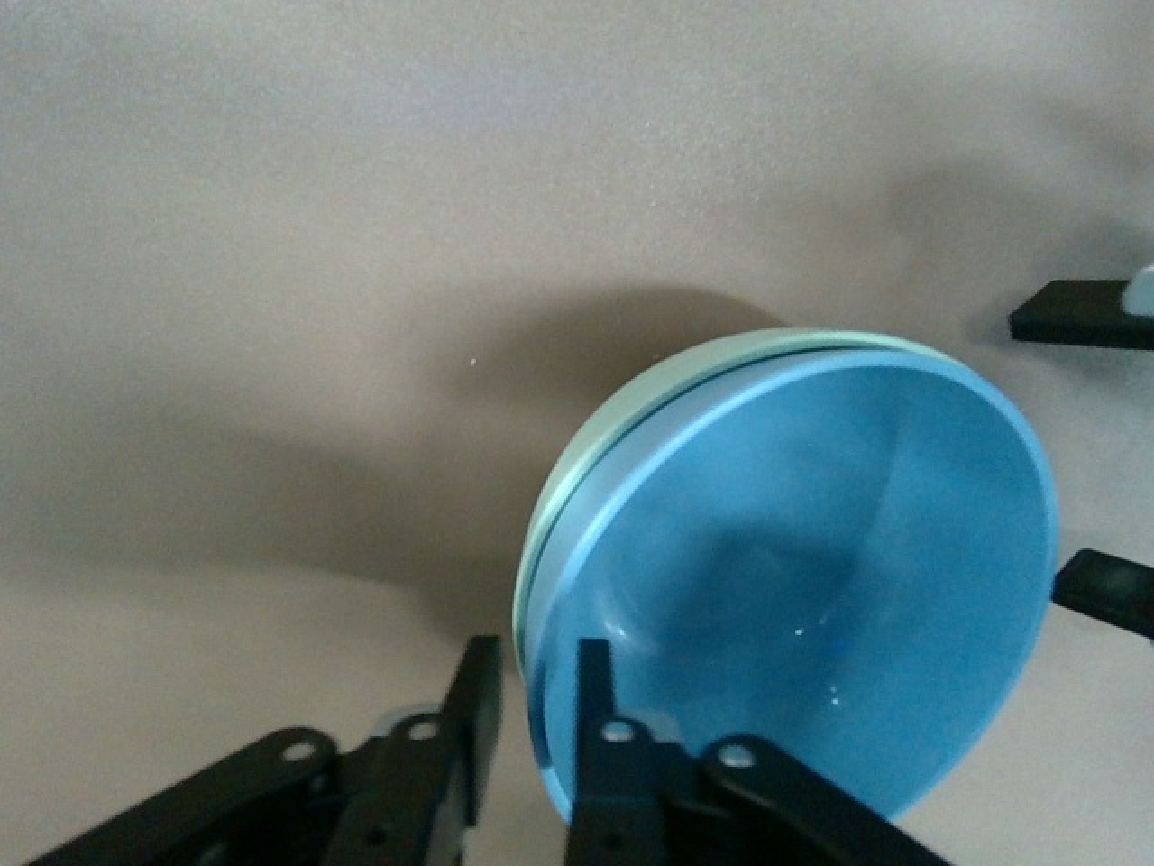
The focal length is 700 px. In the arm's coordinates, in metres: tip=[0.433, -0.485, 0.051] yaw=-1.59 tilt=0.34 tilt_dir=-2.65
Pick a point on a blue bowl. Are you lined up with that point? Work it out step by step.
Blue bowl: pixel (806, 554)
Where the gripper would land: (538, 705)
Gap right in the image ≈ 0.085 m
Gap up in the image ≈ 0.009 m
Image right, in the arm's axes = (cos(yaw), sin(yaw)) = (cos(-1.59), sin(-1.59)) = (-0.019, -1.000)
Image up, in the arm's axes = (-sin(yaw), cos(yaw)) = (1.000, -0.019)
Move = gap right · image right + gap up · image up = 0.085 · (-0.019, -1.000) + 0.009 · (1.000, -0.019) = (0.007, -0.085) m
Target = tip + move = (0.433, -0.485) + (0.007, -0.085) = (0.440, -0.570) m
Length of the move = √(0.007² + (-0.085)²) = 0.085 m
Lined up (within 0.02 m)? 0.085 ≥ 0.02, so no
